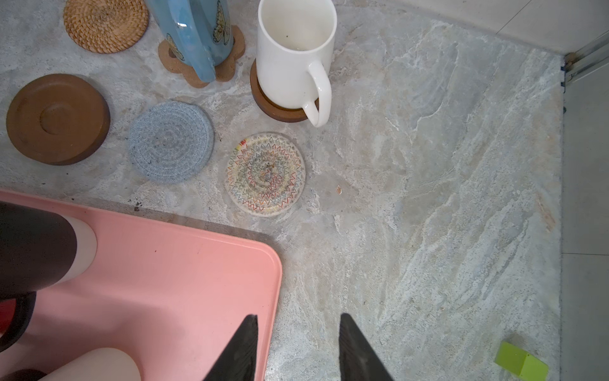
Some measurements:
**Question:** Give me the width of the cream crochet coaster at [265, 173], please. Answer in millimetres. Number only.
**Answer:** 106

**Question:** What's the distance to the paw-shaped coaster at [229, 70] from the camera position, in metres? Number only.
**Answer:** 0.300

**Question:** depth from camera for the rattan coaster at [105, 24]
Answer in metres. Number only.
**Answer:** 0.295

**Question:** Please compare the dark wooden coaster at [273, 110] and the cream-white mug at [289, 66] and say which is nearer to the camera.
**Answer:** cream-white mug

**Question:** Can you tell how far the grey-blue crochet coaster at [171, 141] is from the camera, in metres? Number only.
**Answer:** 0.279

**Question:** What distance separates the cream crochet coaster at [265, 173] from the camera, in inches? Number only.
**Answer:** 11.2

